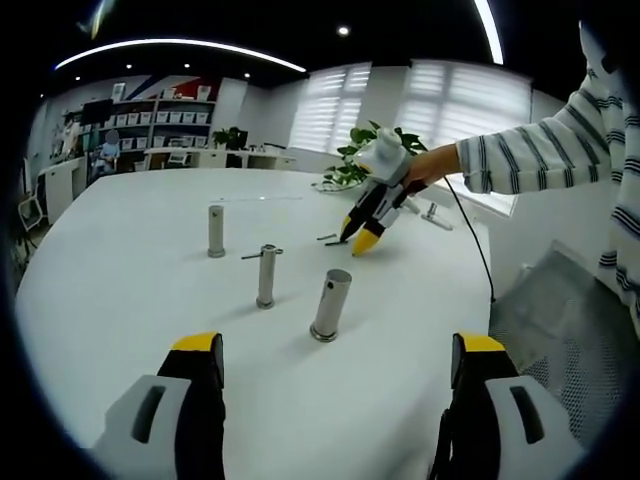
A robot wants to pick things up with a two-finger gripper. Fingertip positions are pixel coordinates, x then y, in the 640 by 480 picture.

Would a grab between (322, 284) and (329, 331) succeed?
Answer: Yes

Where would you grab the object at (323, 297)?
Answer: [[309, 313], [353, 305]]

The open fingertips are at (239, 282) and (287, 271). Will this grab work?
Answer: Yes

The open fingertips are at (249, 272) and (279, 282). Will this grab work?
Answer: Yes

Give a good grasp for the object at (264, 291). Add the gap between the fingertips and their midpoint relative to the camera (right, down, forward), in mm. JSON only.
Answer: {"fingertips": [[258, 267], [275, 287]], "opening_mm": 34, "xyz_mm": [-63, 30, 186]}

